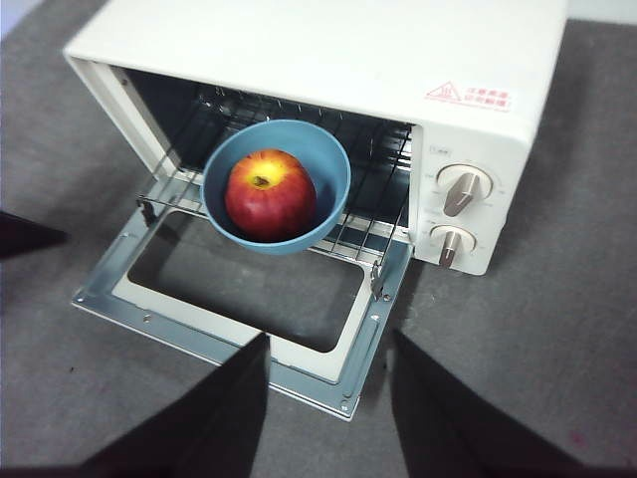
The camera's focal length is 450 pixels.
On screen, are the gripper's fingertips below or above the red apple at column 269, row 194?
below
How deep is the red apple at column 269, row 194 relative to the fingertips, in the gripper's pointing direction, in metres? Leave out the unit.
0.219
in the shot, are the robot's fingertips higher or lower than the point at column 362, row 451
higher
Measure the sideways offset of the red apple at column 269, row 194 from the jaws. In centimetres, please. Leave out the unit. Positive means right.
-4.3
